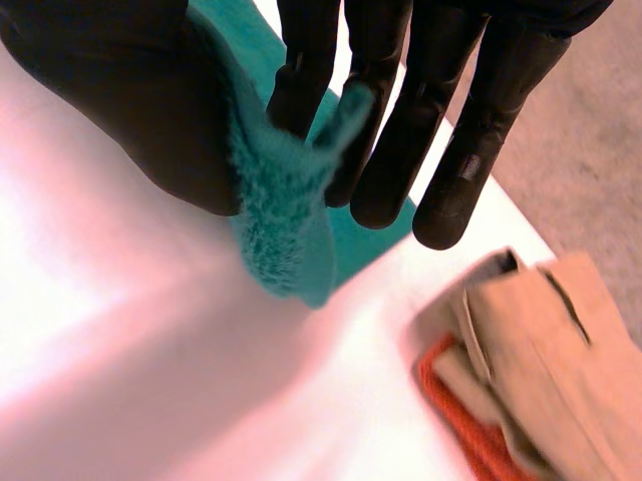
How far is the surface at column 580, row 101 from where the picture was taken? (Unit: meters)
0.538m.
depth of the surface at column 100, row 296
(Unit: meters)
0.204m.
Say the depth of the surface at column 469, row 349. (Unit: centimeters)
23.2cm.
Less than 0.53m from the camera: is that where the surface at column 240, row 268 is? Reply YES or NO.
YES.
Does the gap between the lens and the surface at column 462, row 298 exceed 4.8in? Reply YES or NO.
YES.
